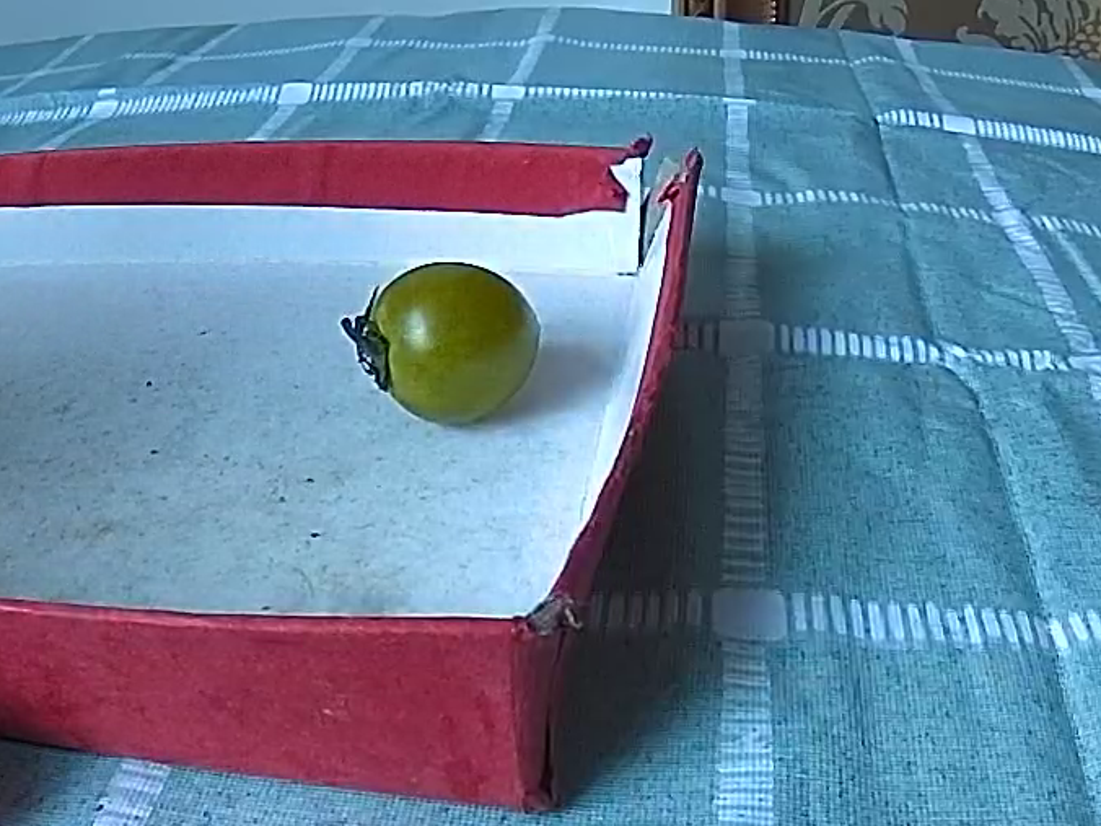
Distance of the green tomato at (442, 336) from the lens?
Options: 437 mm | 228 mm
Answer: 228 mm
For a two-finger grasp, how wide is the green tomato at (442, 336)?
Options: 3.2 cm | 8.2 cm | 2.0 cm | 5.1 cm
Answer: 3.2 cm
